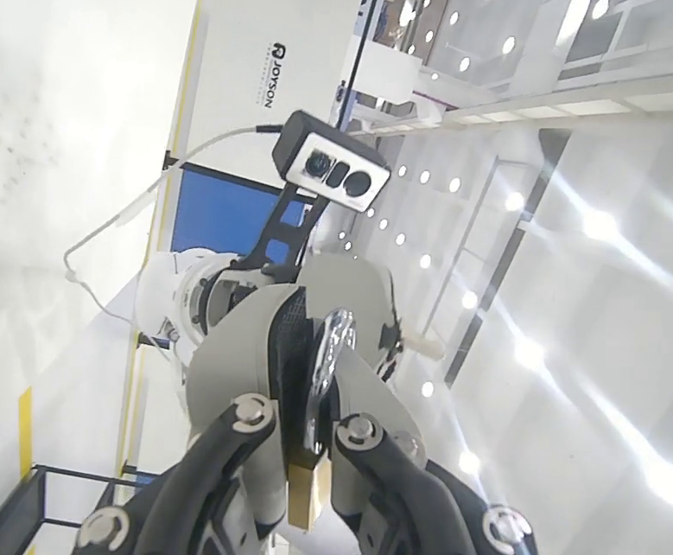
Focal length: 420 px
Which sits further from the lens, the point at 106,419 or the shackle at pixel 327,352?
The point at 106,419.

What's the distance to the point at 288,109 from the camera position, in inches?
116 inches.

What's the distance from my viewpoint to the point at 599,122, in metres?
4.43 metres.

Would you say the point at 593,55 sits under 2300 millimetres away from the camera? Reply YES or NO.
NO.

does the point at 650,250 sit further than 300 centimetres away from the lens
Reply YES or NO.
YES.

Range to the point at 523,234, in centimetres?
499 centimetres.

